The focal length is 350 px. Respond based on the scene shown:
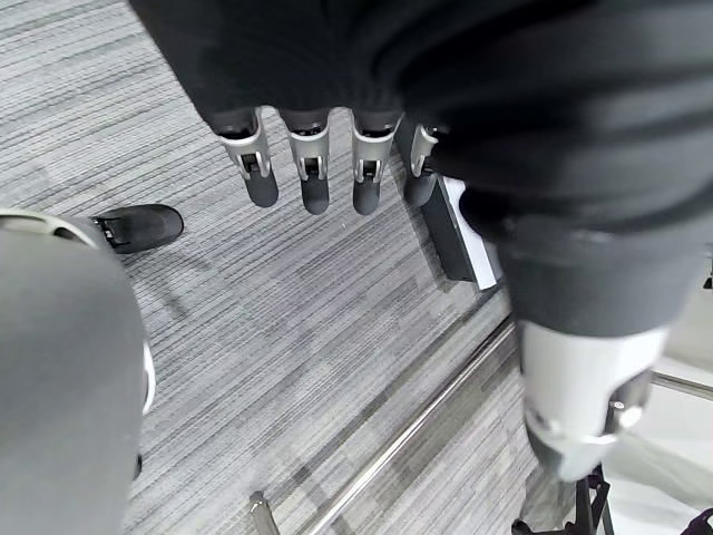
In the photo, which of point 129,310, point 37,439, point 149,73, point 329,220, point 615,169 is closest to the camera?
point 615,169

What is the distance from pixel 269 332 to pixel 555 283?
63.9cm

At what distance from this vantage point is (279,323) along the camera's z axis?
664 mm

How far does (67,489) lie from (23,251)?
0.054 meters

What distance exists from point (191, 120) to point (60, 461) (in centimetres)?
59.6

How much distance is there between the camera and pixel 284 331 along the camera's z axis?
67.2 cm

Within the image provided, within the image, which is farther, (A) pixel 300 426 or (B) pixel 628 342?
(A) pixel 300 426

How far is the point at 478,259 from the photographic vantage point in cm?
74.5

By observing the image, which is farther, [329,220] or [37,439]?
[329,220]

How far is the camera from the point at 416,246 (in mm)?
813

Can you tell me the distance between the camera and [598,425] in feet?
0.228

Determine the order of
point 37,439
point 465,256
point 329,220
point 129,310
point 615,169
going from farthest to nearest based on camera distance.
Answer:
1. point 465,256
2. point 329,220
3. point 129,310
4. point 37,439
5. point 615,169

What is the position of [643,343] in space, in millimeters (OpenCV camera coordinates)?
(49, 10, 62)

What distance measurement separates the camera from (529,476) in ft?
4.040

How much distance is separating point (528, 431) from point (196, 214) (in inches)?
23.41

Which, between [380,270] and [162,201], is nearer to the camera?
[162,201]

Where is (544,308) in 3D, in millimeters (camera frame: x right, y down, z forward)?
(32, 4, 62)

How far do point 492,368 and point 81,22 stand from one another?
3.676ft

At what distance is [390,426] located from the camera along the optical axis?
2.780 ft

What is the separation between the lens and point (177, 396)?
588 millimetres

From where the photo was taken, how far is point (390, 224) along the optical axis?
76.6 cm

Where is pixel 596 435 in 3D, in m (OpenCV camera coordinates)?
(0.047, 0.030, 0.071)

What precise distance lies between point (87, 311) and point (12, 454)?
0.033m
